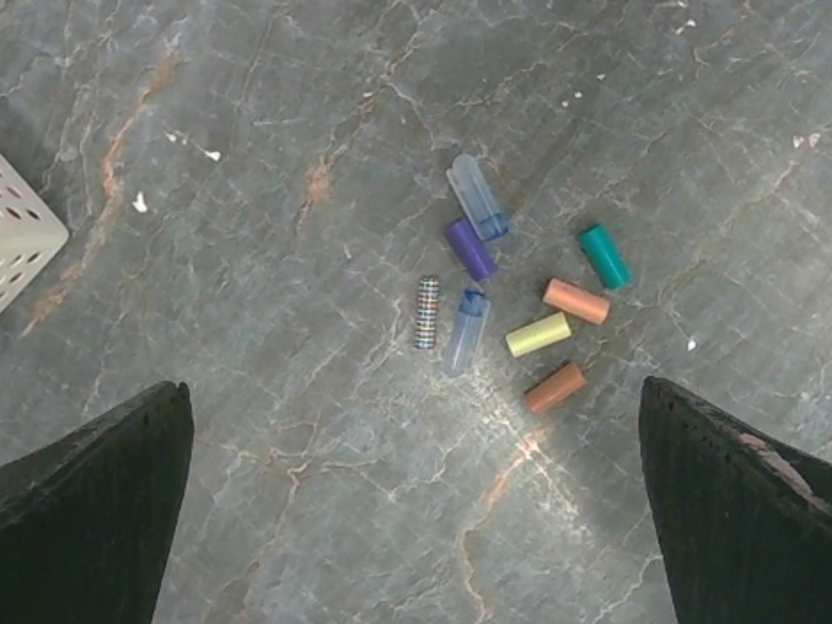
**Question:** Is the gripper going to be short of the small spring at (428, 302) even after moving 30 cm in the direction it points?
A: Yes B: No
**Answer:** B

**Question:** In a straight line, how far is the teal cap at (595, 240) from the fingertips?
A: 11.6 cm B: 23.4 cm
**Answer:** B

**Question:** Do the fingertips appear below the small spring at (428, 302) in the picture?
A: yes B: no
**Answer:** A

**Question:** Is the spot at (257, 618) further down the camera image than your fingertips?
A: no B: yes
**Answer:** B

